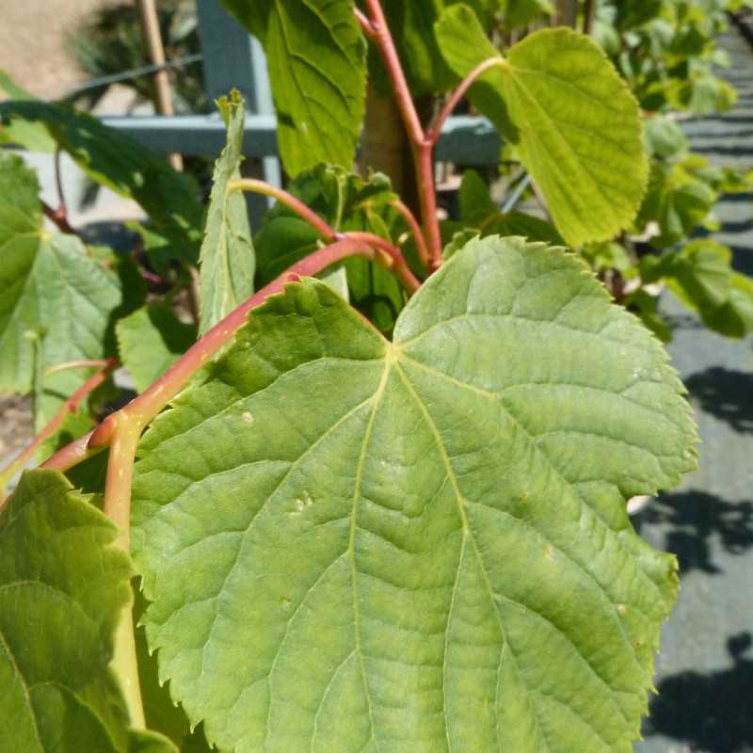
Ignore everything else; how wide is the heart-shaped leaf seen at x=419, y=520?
Roughly 4.1 inches.
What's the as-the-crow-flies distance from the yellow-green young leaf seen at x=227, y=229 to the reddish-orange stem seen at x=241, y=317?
Roughly 2.2 inches.
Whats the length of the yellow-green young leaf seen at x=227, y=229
Roughly 2.2 inches.
